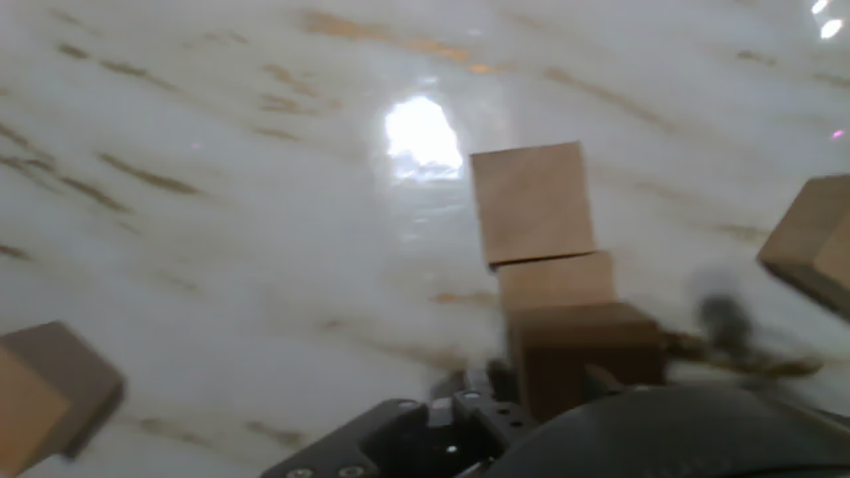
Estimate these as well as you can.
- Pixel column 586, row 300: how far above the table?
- 6 centimetres.
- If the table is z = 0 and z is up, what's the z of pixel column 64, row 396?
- 6 centimetres.
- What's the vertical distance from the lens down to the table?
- 37 centimetres.
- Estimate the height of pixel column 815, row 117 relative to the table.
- 0 centimetres.
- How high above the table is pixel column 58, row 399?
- 6 centimetres.
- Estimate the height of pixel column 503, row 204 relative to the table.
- 6 centimetres.
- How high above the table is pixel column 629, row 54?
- 0 centimetres.
